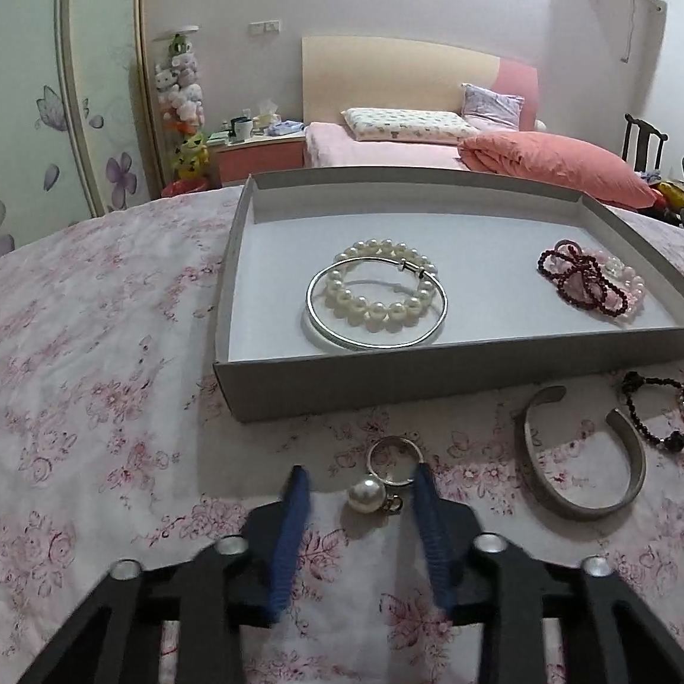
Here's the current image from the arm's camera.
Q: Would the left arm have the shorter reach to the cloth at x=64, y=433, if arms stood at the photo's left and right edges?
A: yes
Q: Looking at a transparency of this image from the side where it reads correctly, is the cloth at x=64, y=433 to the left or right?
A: left
